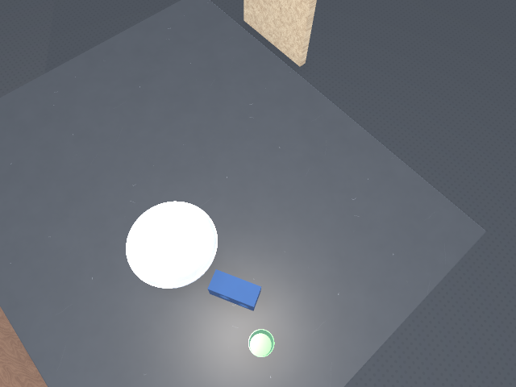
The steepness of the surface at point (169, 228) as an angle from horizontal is 57 degrees.
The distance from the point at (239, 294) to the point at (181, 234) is 20 cm.
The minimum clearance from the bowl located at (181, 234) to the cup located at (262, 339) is 15 cm.
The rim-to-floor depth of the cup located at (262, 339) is 4 cm.
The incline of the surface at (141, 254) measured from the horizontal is 63 degrees.
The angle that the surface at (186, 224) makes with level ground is 59 degrees.
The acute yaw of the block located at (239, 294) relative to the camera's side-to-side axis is 21 degrees.
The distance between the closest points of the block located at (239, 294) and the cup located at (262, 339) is 4 cm.
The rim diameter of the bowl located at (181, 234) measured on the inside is 17 cm.
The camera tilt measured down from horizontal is 64 degrees.
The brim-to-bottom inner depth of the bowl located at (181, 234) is 8 cm.
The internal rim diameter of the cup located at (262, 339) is 5 cm.
